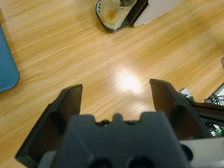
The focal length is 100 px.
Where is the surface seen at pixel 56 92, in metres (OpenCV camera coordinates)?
(-0.151, 0.005, 0.269)

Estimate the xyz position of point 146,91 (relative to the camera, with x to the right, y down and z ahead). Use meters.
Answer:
(0.109, 0.001, 0.347)

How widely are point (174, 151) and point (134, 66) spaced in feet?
1.021

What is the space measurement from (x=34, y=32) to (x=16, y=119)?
216 millimetres

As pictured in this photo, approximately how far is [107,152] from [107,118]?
0.276m

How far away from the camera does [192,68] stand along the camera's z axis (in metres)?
0.403

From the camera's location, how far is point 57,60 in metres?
0.268

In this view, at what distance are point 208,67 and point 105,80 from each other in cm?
44.8

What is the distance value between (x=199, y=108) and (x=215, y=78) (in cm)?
24.6

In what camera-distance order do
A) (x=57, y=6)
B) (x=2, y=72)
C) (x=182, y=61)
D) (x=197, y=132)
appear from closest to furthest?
(x=197, y=132), (x=2, y=72), (x=57, y=6), (x=182, y=61)

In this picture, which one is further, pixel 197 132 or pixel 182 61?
pixel 182 61

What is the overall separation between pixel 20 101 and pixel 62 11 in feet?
0.820

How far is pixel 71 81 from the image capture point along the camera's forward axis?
0.917ft

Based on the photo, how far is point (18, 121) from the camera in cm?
24.7

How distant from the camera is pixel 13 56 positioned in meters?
0.241

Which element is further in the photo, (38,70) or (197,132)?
(38,70)

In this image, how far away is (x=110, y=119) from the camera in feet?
1.026

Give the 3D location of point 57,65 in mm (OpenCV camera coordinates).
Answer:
(-148, -64, 269)

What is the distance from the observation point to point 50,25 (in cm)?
26.2

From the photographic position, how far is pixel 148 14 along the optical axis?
10.81 inches

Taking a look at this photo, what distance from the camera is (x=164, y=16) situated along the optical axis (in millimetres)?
359

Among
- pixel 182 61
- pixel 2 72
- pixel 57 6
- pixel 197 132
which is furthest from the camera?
pixel 182 61
